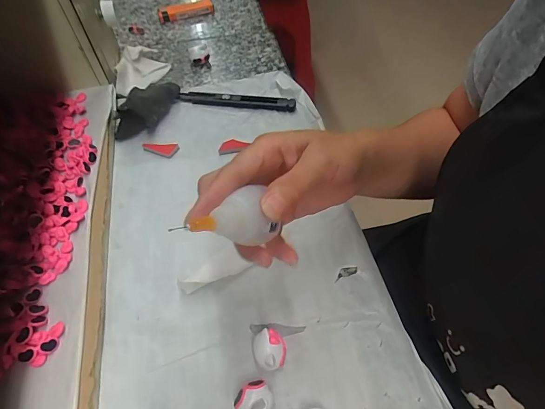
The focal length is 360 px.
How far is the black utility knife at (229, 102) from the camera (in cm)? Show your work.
Edge pixels: (178, 98), (296, 105)
Real size across the view ≈ 13.3 cm
Size in pixels = √((296 − 178)² + (105 − 98)²) = 118 px
Distance from the camera = focal length × real size ÷ size in pixels = 360 × 13.3 ÷ 118 = 40.6 cm
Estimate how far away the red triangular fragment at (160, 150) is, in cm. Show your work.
Edge pixels: (143, 148), (179, 148)
Real size across the view ≈ 3.6 cm
Size in pixels = 179 − 143 = 36 px
Distance from the camera = focal length × real size ÷ size in pixels = 360 × 3.6 ÷ 36 = 36.0 cm
